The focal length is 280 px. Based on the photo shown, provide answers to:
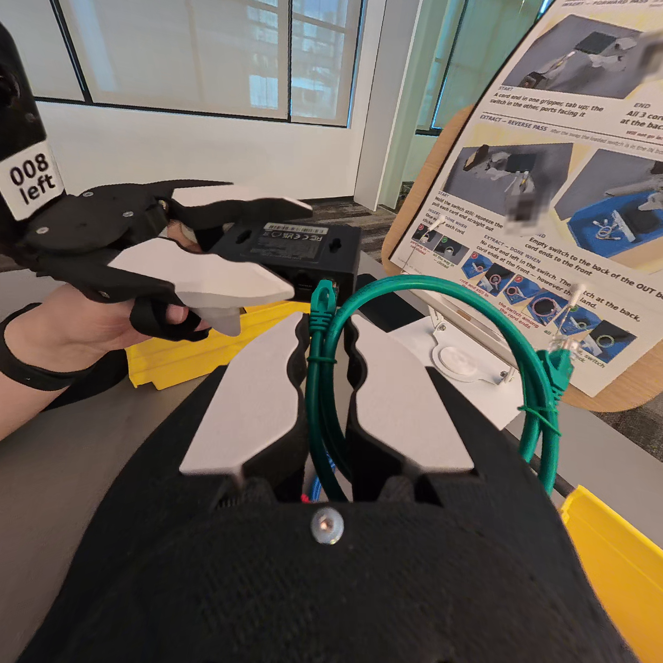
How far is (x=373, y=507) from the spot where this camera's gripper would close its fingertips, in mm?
101

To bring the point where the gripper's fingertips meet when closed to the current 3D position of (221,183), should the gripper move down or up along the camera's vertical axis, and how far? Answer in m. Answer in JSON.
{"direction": "up", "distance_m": 0.096}

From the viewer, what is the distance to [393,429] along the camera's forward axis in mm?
72

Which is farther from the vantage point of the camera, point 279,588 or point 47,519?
point 47,519

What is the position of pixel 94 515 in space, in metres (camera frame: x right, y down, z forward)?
(-0.047, 0.037, 0.056)

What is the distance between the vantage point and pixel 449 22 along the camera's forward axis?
120.15 inches

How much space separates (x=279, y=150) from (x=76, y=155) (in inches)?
63.34

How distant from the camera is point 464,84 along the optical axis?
3.648 meters

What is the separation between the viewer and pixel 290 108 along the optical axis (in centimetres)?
266.4

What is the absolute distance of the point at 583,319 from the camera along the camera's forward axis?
0.885 ft

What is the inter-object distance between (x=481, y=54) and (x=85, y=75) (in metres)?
4.317

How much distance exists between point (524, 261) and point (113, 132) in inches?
111.93

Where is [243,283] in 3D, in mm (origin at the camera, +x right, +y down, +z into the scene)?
(-43, -24, 138)

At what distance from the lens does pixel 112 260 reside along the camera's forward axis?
0.142 metres

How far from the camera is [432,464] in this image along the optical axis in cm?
6.4

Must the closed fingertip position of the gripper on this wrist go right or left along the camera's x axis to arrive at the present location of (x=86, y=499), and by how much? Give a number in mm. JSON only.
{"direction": "left", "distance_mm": 239}

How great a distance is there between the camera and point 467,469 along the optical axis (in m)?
0.063

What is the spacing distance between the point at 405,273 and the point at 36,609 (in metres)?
0.486

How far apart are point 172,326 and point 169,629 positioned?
0.148 m

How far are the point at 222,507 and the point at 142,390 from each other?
38.6 cm

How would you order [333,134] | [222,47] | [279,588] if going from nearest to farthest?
[279,588], [222,47], [333,134]

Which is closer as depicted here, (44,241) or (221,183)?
(44,241)

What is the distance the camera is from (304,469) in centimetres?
31.9

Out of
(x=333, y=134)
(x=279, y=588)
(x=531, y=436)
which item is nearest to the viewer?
(x=279, y=588)

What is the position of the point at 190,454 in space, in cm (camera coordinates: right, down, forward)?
(-3.4, 2.9, 6.7)

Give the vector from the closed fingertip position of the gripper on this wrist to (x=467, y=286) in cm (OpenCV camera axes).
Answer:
(16.9, -4.9, 19.9)

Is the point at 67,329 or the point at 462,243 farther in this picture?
the point at 462,243
